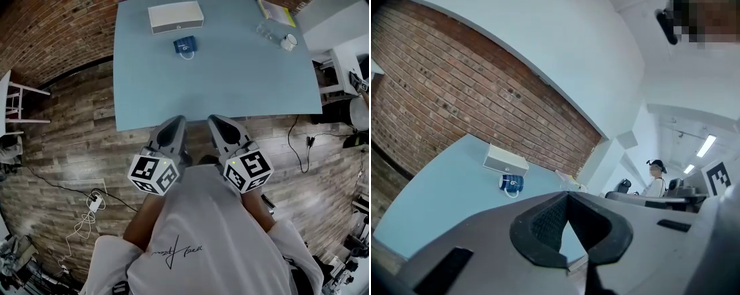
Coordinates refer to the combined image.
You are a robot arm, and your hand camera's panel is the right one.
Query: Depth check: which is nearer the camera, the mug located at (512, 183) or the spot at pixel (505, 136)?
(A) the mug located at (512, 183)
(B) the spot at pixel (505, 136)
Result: A
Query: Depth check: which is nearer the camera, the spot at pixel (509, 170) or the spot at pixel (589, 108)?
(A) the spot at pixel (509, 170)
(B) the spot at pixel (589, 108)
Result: A
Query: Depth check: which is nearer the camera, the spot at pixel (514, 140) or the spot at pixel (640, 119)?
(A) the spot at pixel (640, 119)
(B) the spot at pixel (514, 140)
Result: B
